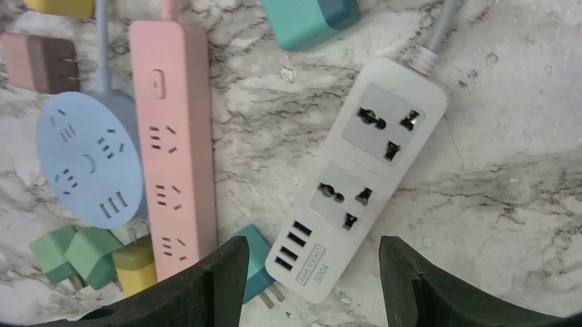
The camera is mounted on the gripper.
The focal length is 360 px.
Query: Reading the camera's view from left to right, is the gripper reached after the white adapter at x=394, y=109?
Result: no
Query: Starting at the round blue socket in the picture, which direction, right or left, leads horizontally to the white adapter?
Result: right
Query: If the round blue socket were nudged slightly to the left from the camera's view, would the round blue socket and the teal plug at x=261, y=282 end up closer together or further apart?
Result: further apart
